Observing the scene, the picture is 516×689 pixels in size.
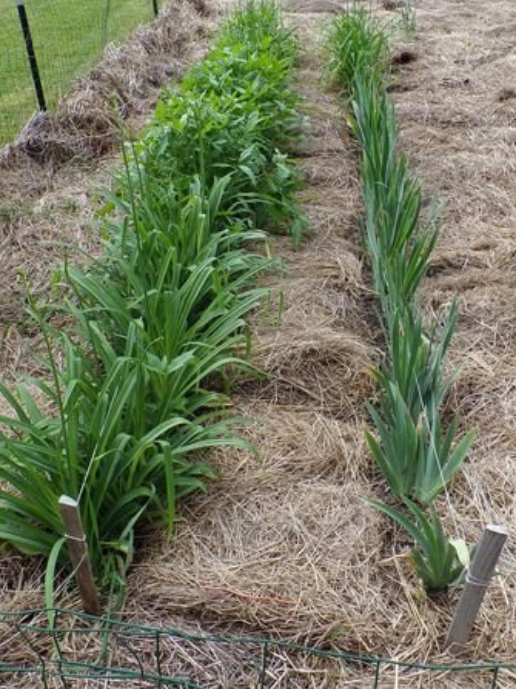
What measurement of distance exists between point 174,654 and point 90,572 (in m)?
0.27

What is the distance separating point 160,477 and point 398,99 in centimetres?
409

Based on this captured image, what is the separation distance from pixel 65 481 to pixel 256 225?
6.41ft

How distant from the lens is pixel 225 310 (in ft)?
7.90

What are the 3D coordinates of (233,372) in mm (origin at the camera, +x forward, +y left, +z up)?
(2446, 88, -98)

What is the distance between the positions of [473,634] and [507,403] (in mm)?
925

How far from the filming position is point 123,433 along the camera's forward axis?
5.72 feet

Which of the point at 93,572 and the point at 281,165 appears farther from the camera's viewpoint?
the point at 281,165

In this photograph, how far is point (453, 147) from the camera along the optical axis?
430cm

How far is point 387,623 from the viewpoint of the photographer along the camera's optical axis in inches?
65.1

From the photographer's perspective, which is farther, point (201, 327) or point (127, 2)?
point (127, 2)

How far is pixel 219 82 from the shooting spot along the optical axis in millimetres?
3731

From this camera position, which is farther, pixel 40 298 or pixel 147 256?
pixel 40 298

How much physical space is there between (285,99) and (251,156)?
123cm

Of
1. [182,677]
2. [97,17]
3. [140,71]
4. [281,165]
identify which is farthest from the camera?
[97,17]

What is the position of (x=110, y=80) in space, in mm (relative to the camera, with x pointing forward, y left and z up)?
(5023, 1088, 1938)

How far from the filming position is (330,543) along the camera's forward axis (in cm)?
184

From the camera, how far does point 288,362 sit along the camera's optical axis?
247 centimetres

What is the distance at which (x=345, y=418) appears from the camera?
7.62 feet

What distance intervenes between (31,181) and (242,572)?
2.95m

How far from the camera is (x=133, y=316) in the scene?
2.33m

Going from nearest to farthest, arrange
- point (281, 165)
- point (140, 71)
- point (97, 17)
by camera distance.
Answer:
point (281, 165) → point (140, 71) → point (97, 17)

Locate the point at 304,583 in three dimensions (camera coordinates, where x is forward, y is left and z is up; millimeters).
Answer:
(1724, -115, -594)
